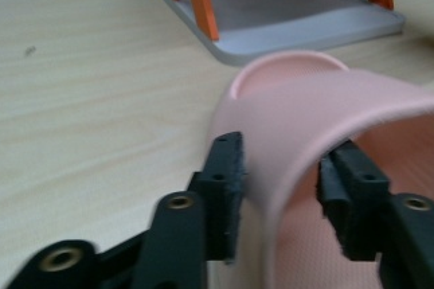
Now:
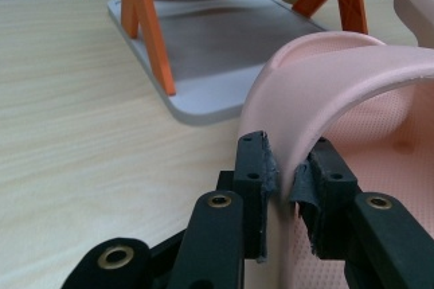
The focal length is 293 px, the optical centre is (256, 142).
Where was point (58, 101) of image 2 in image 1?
[117, 47]
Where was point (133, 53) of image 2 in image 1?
[175, 13]
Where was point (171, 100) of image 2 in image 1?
[215, 44]
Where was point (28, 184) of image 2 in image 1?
[103, 103]
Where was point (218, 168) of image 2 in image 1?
hidden
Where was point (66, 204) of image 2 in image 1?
[135, 117]
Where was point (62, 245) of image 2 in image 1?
[136, 142]
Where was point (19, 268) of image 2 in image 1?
[105, 155]
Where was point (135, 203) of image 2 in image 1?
[191, 118]
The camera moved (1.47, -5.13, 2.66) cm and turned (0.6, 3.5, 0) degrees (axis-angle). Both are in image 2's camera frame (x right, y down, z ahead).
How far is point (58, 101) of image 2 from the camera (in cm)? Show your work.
Match in image 1: (117, 47)
Lens distortion: small
Without the rotation = (117, 47) rotated by (-0.6, -3.5, 0) degrees = (95, 47)
Parallax in y = 47 − 101 = -54 px
Pixels from centre = 47 − 142 = -95 px
Depth = (focal length × move down − pixels from centre × move ahead) ÷ parallax = (293 × (-5.13) − (-95) × 2.66) ÷ (-54) = (-1503.09 − (-252.7)) ÷ (-54) = -1250.39 ÷ (-54) = 23.2 cm
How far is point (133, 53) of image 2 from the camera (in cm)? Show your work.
Match in image 1: (175, 13)
Lens distortion: small
Without the rotation = (175, 13) rotated by (-0.6, -3.5, 0) degrees = (156, 14)
Parallax in y = 14 − 53 = -39 px
Pixels from centre = 14 − 142 = -128 px
Depth = (focal length × move down − pixels from centre × move ahead) ÷ parallax = (293 × (-5.13) − (-128) × 2.66) ÷ (-39) = (-1503.09 − (-340.48)) ÷ (-39) = -1162.61 ÷ (-39) = 29.8 cm
